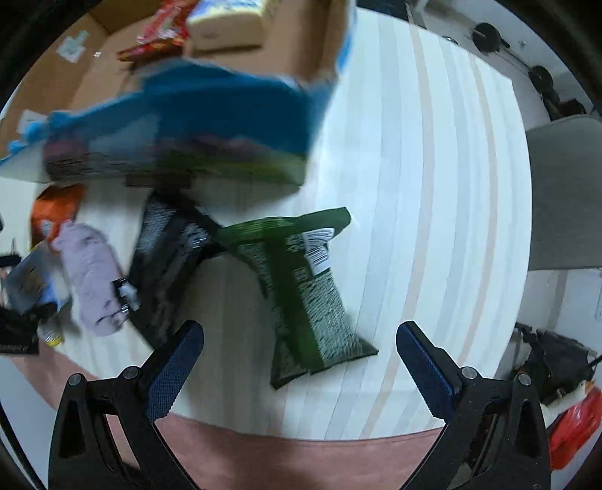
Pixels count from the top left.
depth from camera for the black bag located at <165, 256>
Tell me briefly.
About 138 millimeters from the camera.
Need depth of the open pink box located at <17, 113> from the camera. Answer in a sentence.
No open pink box in view, so I can't say.
Locate the striped white table and estimate the distance from the camera (mm).
<432, 188>, 159 millimeters
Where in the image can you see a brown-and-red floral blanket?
I don't see a brown-and-red floral blanket.
In this picture, how far from the camera is pixel <490, 337>? Tell me briefly.
About 175 millimeters from the camera.
